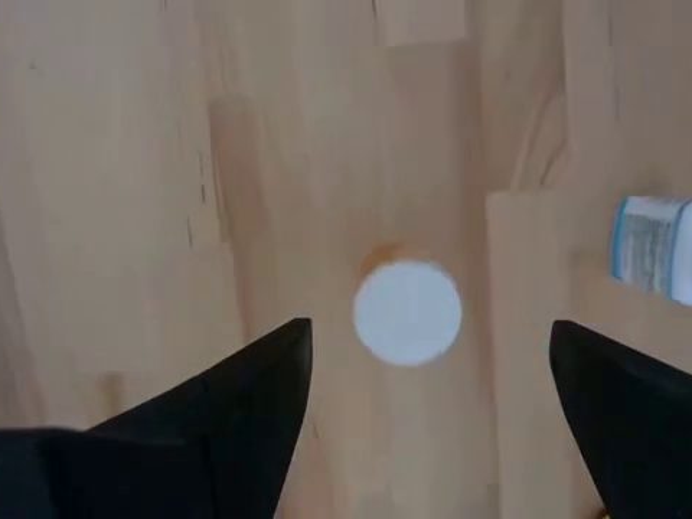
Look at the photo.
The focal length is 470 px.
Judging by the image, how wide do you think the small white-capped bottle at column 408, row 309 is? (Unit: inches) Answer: 1.8 in
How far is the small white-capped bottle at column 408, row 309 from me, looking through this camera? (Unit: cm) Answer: 19.4 cm
